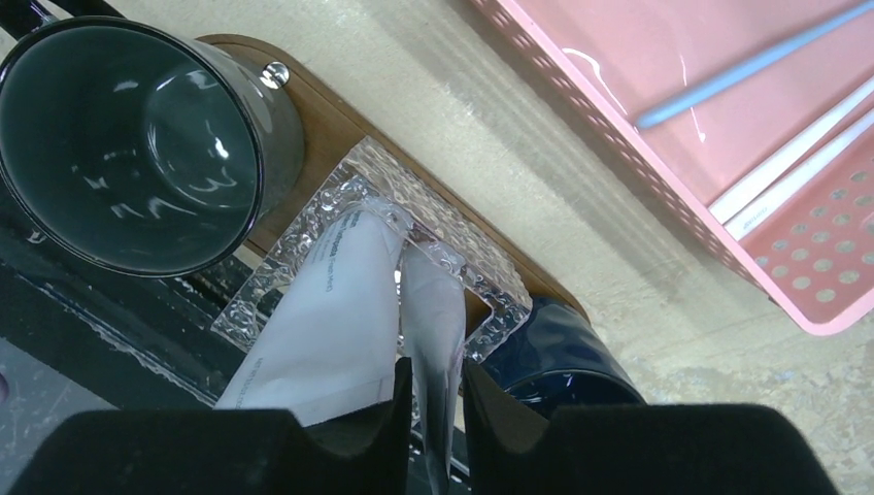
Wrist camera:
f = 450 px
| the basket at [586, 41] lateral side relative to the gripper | right |
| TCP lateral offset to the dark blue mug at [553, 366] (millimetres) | right: 51 |
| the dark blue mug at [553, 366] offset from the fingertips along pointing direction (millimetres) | 29 |
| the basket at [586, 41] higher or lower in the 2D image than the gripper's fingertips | higher |
